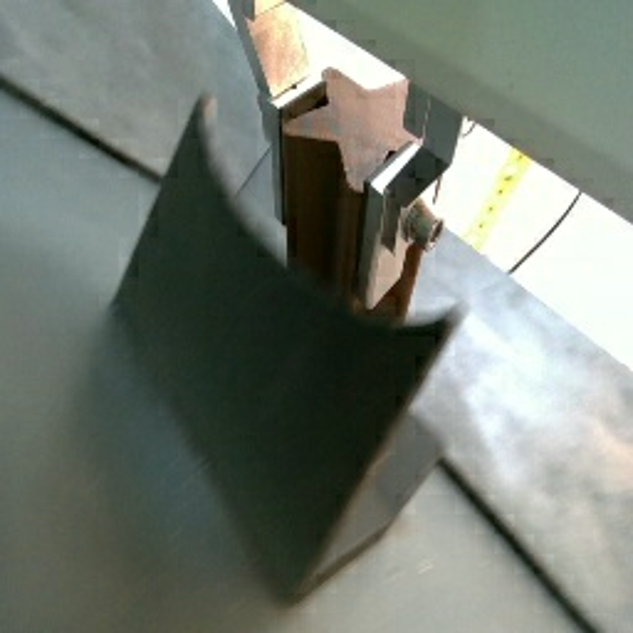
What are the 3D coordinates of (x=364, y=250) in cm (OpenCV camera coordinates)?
(1.6, -1.5, 11.5)

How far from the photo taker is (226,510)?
0.390ft

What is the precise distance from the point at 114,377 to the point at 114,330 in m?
0.026

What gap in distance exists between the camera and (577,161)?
62 millimetres

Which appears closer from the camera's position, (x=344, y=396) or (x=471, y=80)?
(x=471, y=80)

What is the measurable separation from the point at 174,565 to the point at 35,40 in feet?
1.093

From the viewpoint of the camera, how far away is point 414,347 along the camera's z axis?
0.097 m

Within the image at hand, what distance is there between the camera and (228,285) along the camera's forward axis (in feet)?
0.433

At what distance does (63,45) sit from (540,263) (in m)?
0.540

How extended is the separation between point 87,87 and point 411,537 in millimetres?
353

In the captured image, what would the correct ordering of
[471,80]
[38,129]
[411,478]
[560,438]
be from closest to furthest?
[471,80] < [411,478] < [38,129] < [560,438]

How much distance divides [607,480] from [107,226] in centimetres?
37.6

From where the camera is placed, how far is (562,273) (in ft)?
1.583

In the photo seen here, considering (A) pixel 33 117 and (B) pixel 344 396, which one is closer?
(B) pixel 344 396

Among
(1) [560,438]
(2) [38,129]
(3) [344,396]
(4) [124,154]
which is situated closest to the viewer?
(3) [344,396]

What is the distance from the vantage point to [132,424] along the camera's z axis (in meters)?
0.120

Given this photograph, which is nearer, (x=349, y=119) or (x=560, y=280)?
(x=349, y=119)

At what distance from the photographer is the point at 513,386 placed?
33.7cm

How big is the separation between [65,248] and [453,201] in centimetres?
50.0

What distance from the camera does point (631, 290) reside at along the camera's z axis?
17.35 inches

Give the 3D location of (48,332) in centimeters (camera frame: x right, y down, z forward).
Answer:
(-8.5, 0.3, 12.4)

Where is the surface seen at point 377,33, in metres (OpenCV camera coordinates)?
(0.014, -0.043, 0.077)

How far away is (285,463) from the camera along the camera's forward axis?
11.3 cm
